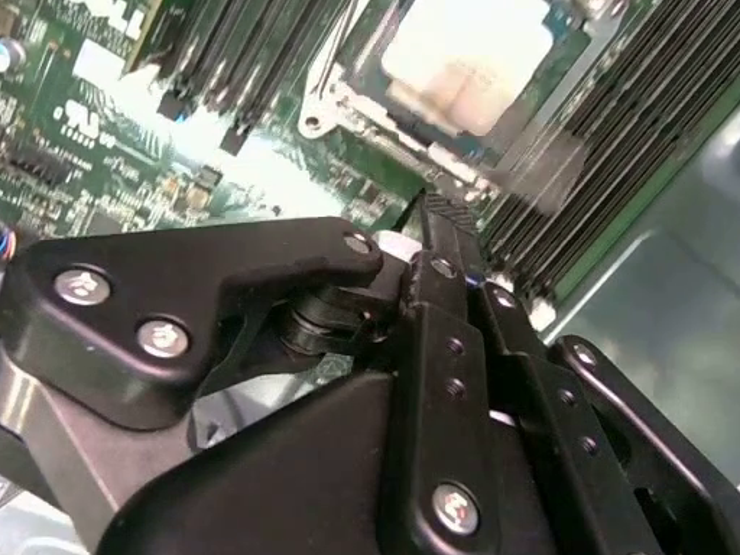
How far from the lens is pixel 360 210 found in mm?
210

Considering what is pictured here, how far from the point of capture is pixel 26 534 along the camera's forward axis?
0.549 ft

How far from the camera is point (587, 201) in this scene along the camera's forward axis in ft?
0.677

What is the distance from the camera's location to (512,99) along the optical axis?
183 mm

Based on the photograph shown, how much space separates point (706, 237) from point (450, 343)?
129mm

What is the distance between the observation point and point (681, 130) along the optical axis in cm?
19.4

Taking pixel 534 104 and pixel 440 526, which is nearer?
pixel 440 526

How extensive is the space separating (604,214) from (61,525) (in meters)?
0.202

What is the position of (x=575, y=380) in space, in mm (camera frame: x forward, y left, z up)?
(105, -38, -19)

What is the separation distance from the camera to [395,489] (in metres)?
0.067

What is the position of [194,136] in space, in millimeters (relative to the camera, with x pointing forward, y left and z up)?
(196, 60, 48)

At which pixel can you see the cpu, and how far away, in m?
(469, 38), 0.173 m

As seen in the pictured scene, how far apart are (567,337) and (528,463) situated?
0.150ft

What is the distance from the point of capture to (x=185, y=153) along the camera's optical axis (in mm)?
200

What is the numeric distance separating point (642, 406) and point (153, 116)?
171 mm

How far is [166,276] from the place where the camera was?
3.26 inches

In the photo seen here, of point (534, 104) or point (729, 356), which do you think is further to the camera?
point (534, 104)

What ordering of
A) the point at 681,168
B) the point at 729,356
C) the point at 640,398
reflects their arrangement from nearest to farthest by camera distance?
the point at 640,398 → the point at 729,356 → the point at 681,168
